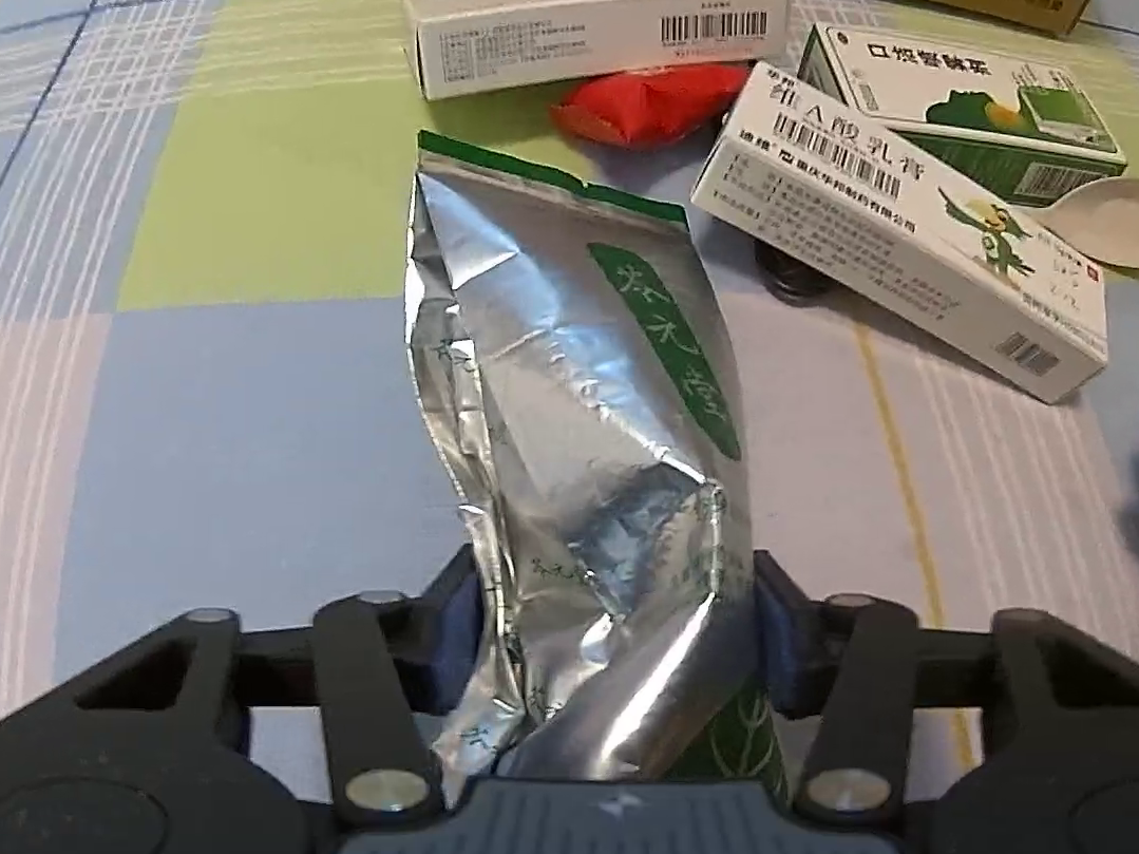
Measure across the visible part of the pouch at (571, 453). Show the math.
Actual size: about 5.4 cm
Edge pixels: (448, 463), (744, 441)
Size in the image = sqrt((744 - 448)^2 + (463 - 441)^2) = 297 px
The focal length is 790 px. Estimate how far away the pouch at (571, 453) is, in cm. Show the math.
Depth = focal length * actual size / size in the image = 790 * 5.4 / 297 = 14.4 cm
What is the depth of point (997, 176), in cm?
24.2
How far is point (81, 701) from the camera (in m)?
0.07
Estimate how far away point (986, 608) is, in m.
0.18
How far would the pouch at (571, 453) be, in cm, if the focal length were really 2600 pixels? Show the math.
Depth = focal length * actual size / size in the image = 2600 * 5.4 / 297 = 47.3 cm
